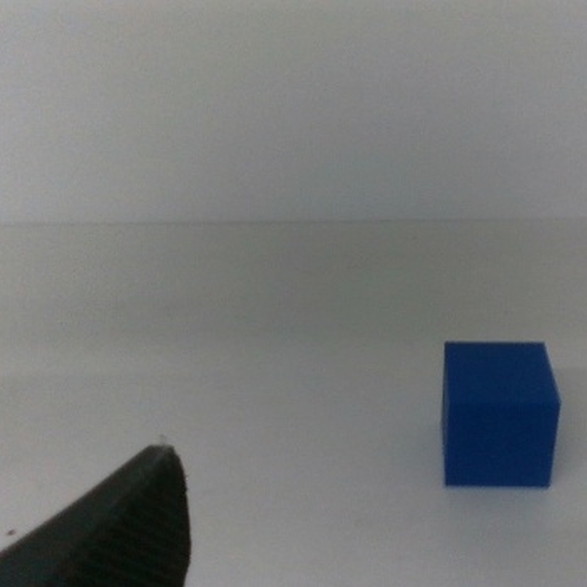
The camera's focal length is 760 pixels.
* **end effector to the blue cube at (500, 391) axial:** 20.5 cm
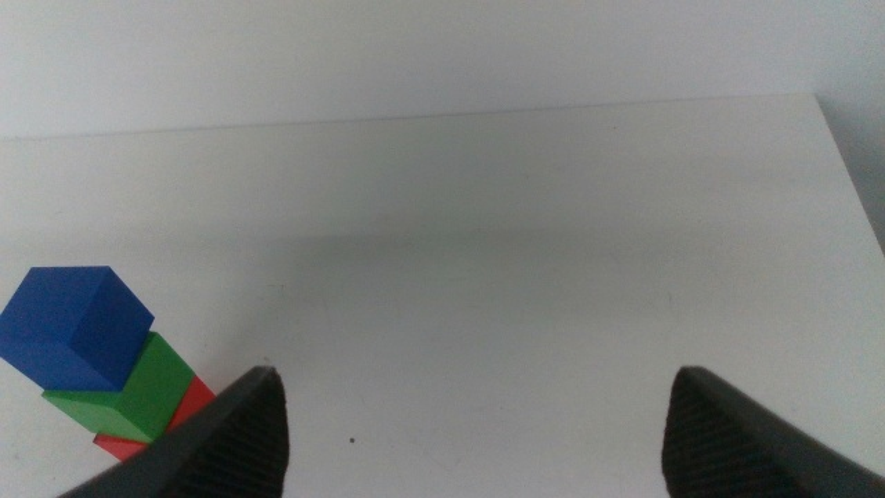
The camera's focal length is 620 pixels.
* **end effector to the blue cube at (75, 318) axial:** 18.9 cm
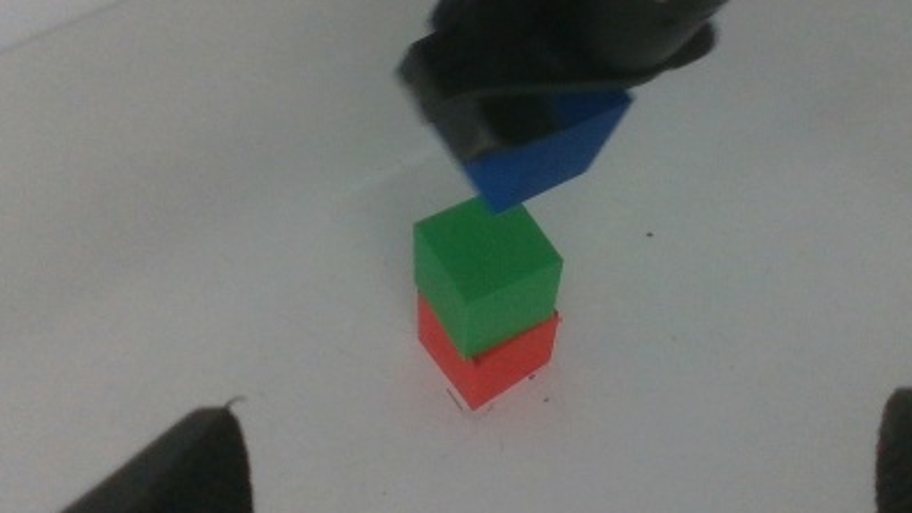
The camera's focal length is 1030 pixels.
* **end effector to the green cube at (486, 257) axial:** 32.4 cm
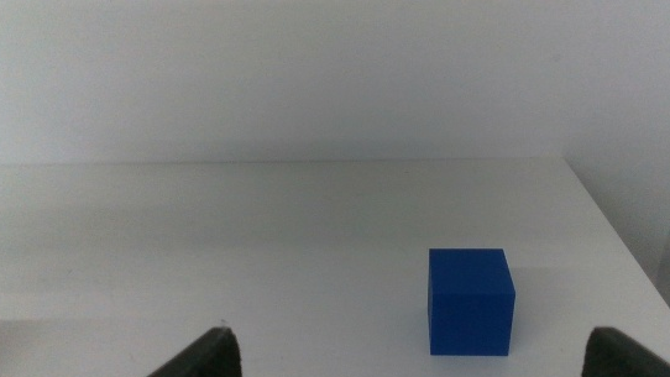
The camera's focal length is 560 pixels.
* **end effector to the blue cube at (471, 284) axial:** 20.0 cm
